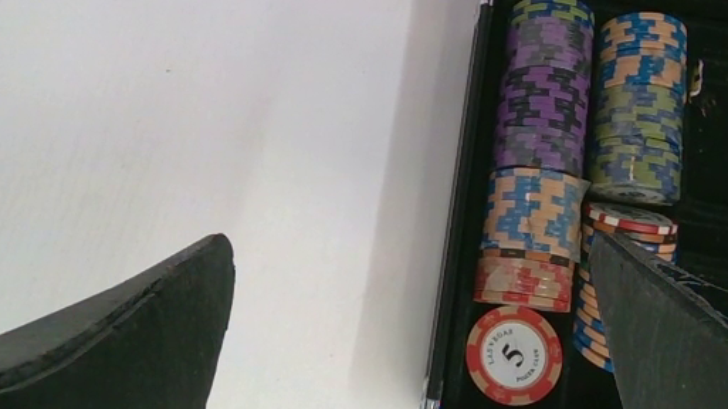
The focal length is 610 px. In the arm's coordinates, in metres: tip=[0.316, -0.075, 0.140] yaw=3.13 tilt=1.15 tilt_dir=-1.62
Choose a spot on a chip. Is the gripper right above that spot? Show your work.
Chip: at (514, 347)
Where the gripper would land: (391, 291)
Gap right in the picture ≈ 0.049 m
Gap up in the picture ≈ -0.024 m
Picture right, in the arm's axes = (cos(yaw), sin(yaw)) = (cos(3.13), sin(3.13)) = (-1.000, 0.012)
Picture up, in the arm's axes = (-sin(yaw), cos(yaw)) = (-0.012, -1.000)
Move = gap right × picture right + gap up × picture up = 0.049 × (-1.000, 0.012) + (-0.024) × (-0.012, -1.000) = (-0.049, 0.025) m
New position = tip + move = (0.316, -0.075) + (-0.049, 0.025) = (0.267, -0.050) m
Distance to move = √((-0.049)² + 0.025²) = 0.055 m
Lined up (within 0.02 m)? 0.055 ≥ 0.02, so no
